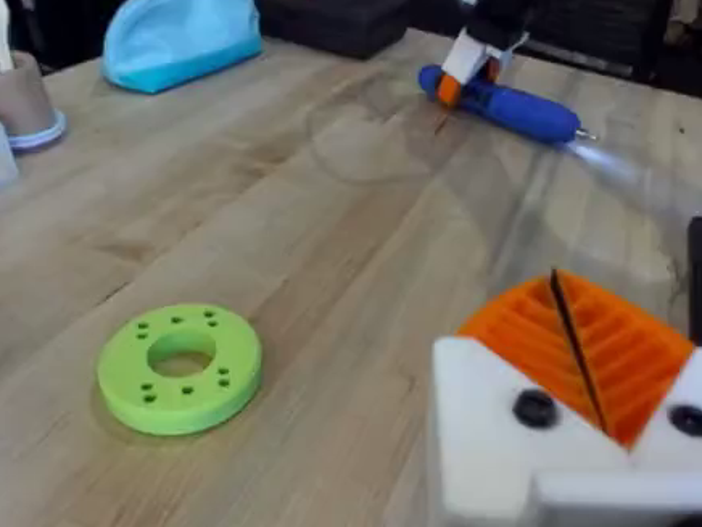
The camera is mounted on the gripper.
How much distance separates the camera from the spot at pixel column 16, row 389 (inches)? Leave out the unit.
13.6
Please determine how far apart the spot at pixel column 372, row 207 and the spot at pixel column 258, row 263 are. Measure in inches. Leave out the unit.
5.0
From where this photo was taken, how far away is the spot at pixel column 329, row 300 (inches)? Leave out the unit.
16.5
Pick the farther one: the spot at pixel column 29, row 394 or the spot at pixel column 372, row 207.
spot at pixel column 372, row 207
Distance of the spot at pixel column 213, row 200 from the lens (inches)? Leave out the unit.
20.2
